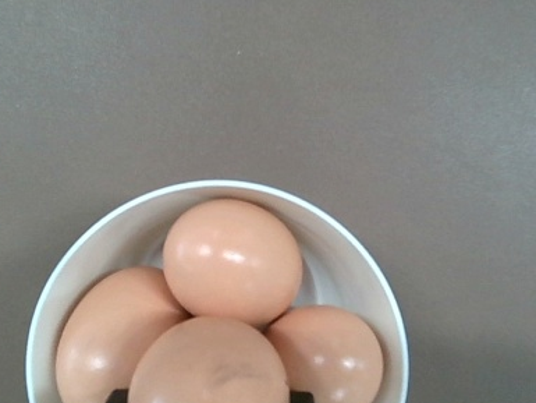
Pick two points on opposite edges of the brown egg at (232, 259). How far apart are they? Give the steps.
Actual span ≈ 4.3 cm
Endpoints: (165, 247), (302, 273)
Span in pixels = √((302 - 165)² + (273 - 247)²) = 139 px
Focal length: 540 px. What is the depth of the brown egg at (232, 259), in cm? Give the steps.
Distance = focal length × actual span / span in pixels = 540 × 4.3 / 139 = 16.7 cm
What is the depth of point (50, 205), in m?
0.207
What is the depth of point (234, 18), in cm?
20.6
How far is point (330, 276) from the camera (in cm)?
19.2
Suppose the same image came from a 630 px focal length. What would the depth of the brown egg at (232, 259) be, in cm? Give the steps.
Distance = focal length × actual span / span in pixels = 630 × 4.3 / 139 = 19.5 cm
